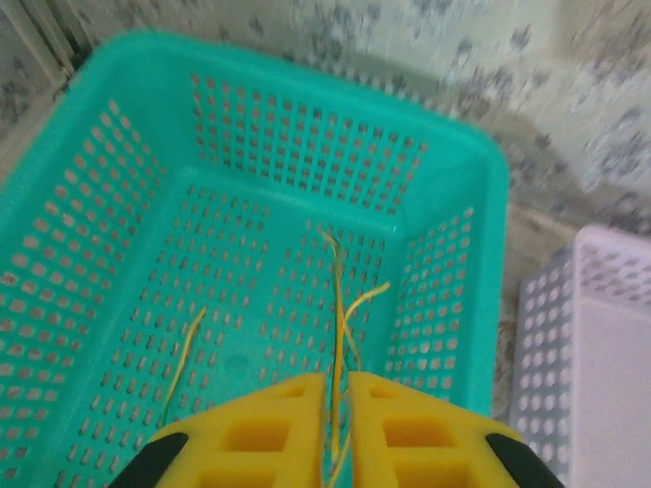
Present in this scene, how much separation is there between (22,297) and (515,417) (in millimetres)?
320

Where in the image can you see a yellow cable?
(340,327)

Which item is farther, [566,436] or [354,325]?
[354,325]

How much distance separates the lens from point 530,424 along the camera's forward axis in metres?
0.261

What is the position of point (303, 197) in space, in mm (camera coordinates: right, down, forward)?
(-22, -38, 327)

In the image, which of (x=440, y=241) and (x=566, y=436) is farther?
(x=440, y=241)

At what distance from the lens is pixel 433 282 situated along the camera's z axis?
264 millimetres

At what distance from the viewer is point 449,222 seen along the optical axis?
271 millimetres

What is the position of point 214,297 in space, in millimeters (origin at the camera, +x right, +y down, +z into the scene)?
(-86, 39, 294)

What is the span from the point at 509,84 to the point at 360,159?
111 millimetres

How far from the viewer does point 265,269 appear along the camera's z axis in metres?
0.307

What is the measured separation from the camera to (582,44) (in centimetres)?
22.8

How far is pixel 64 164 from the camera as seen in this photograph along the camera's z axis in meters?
0.217

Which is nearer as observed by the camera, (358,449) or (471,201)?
(358,449)

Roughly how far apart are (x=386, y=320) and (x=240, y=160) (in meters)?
0.168

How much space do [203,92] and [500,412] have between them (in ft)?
1.026

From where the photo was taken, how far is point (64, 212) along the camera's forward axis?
0.224 metres

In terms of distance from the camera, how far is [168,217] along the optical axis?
31.2cm
